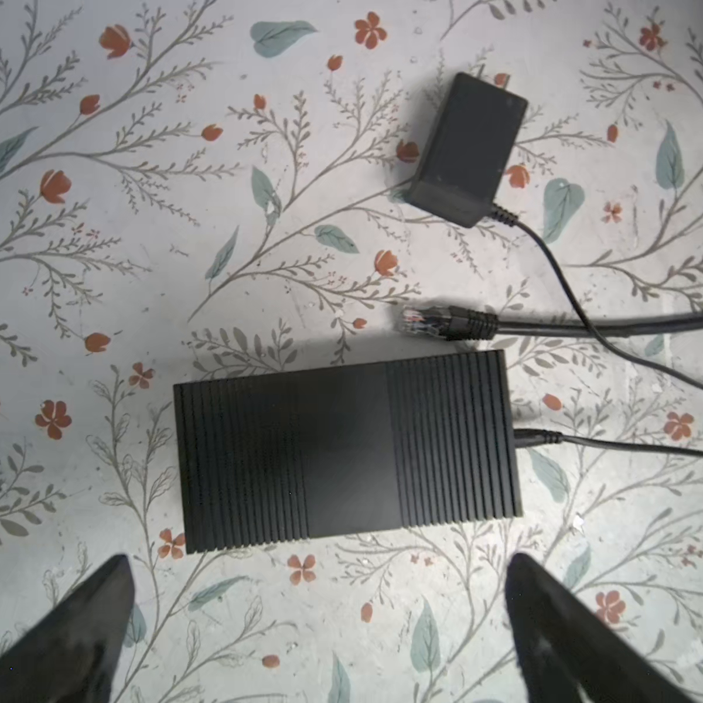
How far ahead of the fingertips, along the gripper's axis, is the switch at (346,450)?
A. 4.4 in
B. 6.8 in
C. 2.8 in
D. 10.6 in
C.
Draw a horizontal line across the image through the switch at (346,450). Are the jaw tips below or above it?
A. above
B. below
B.
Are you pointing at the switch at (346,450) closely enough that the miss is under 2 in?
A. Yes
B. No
A.
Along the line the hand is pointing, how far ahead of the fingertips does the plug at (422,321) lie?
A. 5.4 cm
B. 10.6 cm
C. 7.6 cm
B.
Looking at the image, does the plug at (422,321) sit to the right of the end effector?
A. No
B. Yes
B.
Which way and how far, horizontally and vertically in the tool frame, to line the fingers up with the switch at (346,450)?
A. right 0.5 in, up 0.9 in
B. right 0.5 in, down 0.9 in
B.
